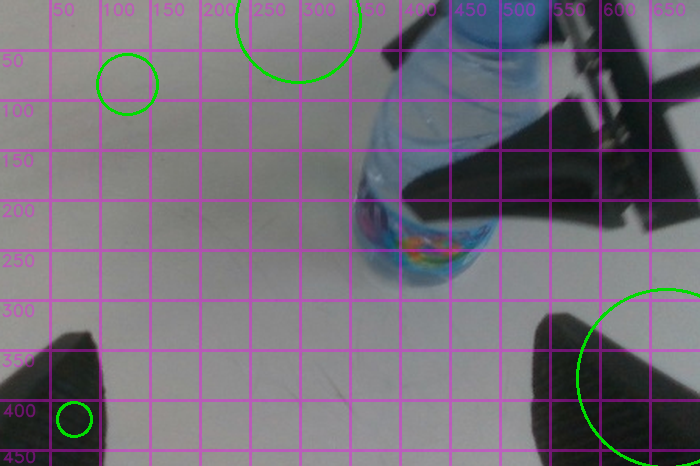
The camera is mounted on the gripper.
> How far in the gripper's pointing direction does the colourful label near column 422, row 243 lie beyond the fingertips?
15.8 centimeters
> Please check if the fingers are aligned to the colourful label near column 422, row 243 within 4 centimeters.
No
